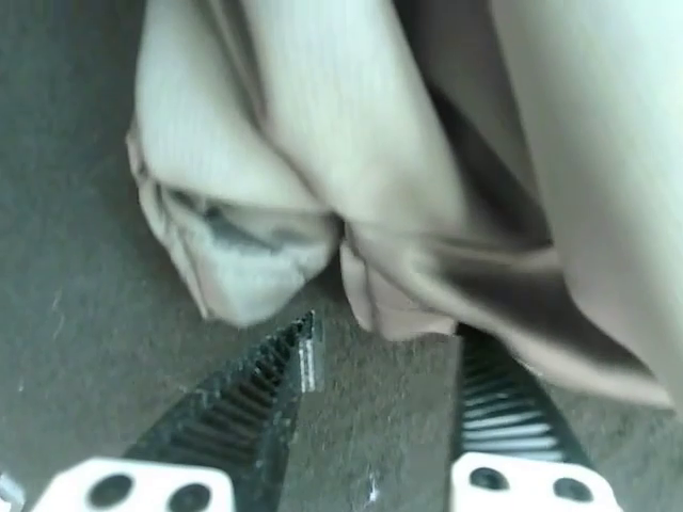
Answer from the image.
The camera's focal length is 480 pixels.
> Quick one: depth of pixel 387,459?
15.6 cm.
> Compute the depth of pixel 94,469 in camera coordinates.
7.4 cm.
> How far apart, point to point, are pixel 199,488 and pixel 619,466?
14.0 cm.
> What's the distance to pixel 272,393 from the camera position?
10.4 cm.
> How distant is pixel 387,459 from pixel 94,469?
10.1 cm.
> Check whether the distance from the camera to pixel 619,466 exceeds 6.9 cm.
Yes.
